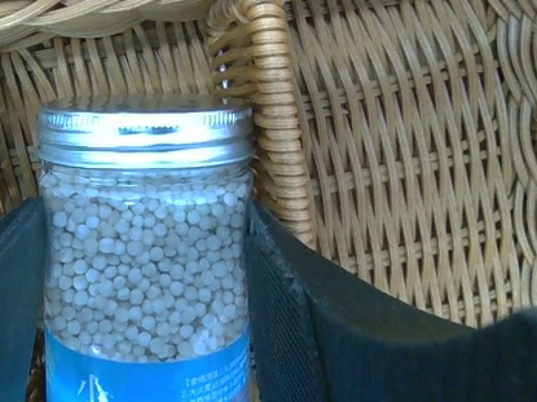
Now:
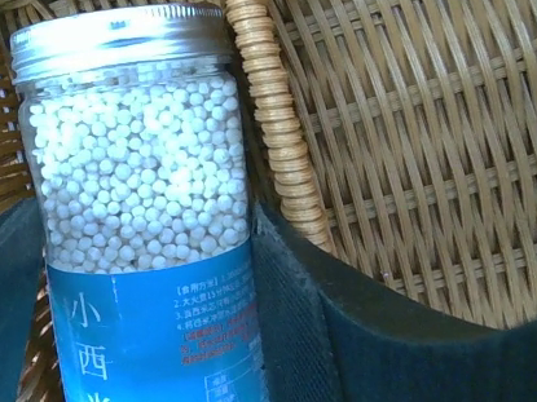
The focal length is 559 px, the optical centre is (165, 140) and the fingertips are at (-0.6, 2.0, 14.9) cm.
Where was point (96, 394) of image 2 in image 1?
out of view
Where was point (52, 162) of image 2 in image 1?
[75, 247]
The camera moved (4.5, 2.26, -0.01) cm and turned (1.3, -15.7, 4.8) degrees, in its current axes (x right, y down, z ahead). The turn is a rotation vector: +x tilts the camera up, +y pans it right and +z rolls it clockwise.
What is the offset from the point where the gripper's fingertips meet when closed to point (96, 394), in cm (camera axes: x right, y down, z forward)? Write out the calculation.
Match in image 1: out of view, so can't triangulate
Depth by eye ≈ 13.3 cm
Right of the camera = (x − centre x) × depth ÷ focal length = (96 − 165) × 13.3 ÷ 559 = -1.6 cm
Down from the camera = (y − centre y) × depth ÷ focal length = (394 − 140) × 13.3 ÷ 559 = 6.0 cm
Offset = (right, down, depth) − fingertips = (-1.6, 6.0, 13.3) − (-0.6, 2.0, 14.9) = (-1.0, 4.0, -1.6) cm
Between the fingers? maybe
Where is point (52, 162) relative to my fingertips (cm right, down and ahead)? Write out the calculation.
Match in image 1: (75, 247)
Lens distortion: small
Without the rotation = (75, 247) rotated by (-1.3, 15.7, -4.8) degrees = (239, 261)
Shift in x = 239 − 52 = 187 px
Pixels from centre = 239 − 165 = 74 px
Depth = (focal length × move right − pixels from centre × move ahead) ÷ shift = (559 × 4.5 − 74 × (-0.01)) ÷ 187 = (2515.5 − (-0.74)) ÷ 187 = 2516.24 ÷ 187 = 13.5 cm
Right of the camera = (x − centre x) × depth ÷ focal length = (52 − 165) × 13.5 ÷ 559 = -2.7 cm
Down from the camera = (y − centre y) × depth ÷ focal length = (162 − 140) × 13.5 ÷ 559 = 0.5 cm
Offset = (right, down, depth) − fingertips = (-2.7, 0.5, 13.5) − (-0.6, 2.0, 14.9) = (-2.1, -1.5, -1.4) cm
Between the fingers? no
